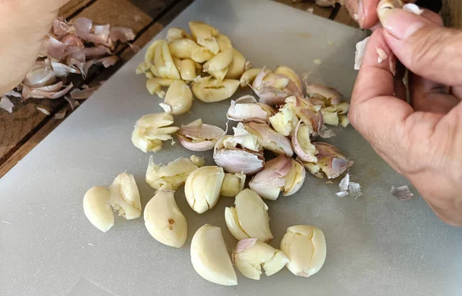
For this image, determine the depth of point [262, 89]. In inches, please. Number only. 13.1
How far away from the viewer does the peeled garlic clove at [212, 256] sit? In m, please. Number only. 0.281
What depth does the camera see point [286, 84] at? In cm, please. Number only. 33.6
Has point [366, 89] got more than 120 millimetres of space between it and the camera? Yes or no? yes
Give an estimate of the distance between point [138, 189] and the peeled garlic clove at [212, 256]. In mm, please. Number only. 55
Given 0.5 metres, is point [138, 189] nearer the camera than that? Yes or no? yes
